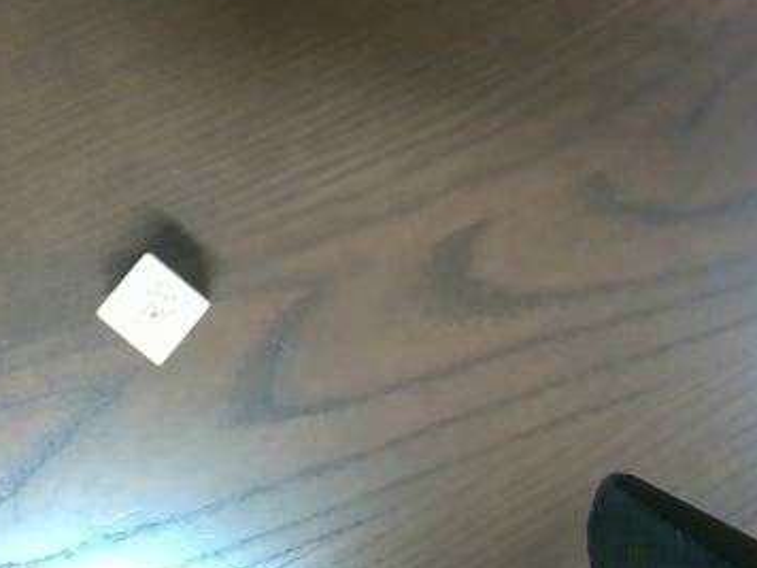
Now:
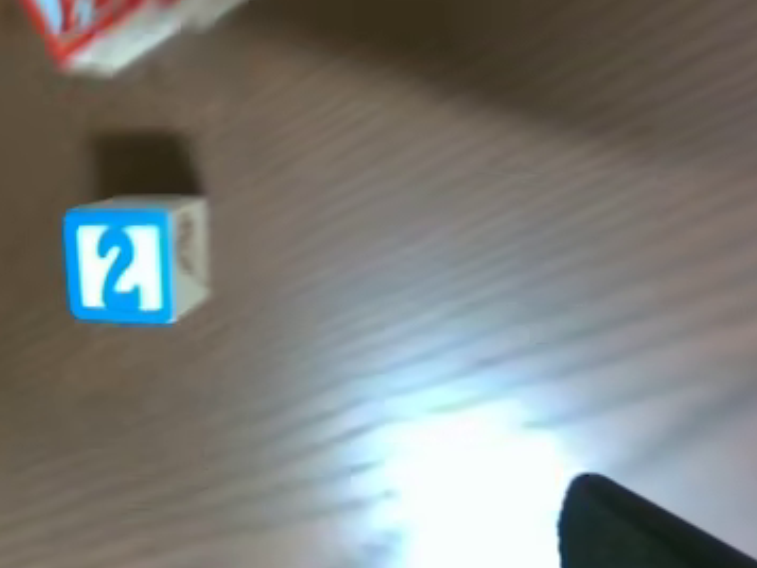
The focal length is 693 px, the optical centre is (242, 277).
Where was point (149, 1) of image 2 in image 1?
out of view
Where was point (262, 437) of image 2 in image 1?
out of view
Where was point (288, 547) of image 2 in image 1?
out of view
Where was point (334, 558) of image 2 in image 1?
out of view
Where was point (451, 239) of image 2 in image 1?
out of view
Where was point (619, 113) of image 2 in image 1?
out of view
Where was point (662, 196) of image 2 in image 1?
out of view
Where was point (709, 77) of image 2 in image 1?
out of view
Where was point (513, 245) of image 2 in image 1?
out of view
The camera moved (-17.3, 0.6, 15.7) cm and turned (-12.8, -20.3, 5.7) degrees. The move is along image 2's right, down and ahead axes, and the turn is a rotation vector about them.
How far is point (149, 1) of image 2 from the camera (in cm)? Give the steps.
In image 1: out of view, so can't triangulate
Depth by eye ≈ 15.8 cm
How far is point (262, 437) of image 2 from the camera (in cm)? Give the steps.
In image 1: out of view, so can't triangulate
Depth by eye ≈ 20.9 cm
